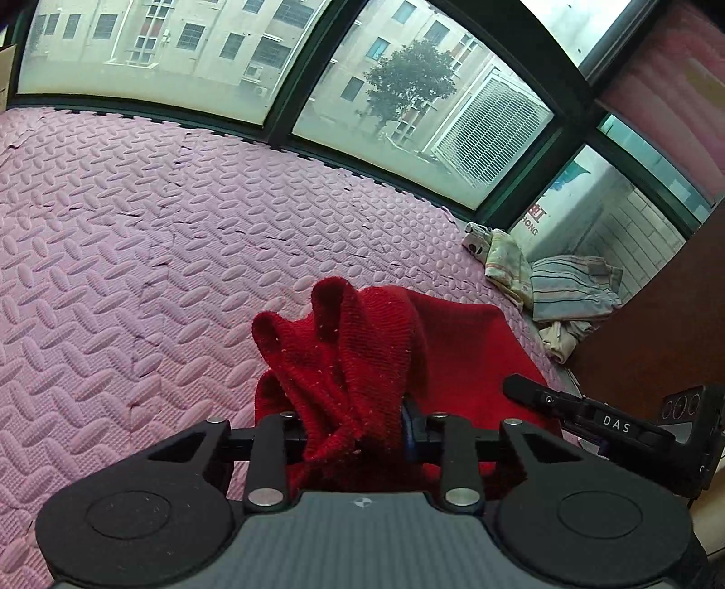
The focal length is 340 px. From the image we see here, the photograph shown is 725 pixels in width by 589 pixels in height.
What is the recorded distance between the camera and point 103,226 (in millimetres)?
249

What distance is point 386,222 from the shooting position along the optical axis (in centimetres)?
55.4

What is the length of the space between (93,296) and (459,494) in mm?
284

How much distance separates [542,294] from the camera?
0.629m

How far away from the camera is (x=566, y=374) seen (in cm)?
56.4

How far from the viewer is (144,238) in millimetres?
269

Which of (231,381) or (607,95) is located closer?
(231,381)

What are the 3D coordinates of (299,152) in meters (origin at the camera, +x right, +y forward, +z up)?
(-0.125, 0.578, 0.319)

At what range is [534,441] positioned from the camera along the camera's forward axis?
0.272ft

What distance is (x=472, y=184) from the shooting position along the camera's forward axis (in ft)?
2.676

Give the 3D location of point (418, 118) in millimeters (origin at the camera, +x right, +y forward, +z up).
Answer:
(116, 626, 433)

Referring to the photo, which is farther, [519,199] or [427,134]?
[519,199]

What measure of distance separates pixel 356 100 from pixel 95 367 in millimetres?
625

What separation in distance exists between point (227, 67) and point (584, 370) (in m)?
0.866

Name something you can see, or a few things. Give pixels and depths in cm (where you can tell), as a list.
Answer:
- pink foam mat (136, 236): 26.6 cm
- window (408, 91)

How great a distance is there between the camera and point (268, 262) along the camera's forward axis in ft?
1.123

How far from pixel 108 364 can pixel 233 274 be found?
0.150m

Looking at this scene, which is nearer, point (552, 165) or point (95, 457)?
point (95, 457)
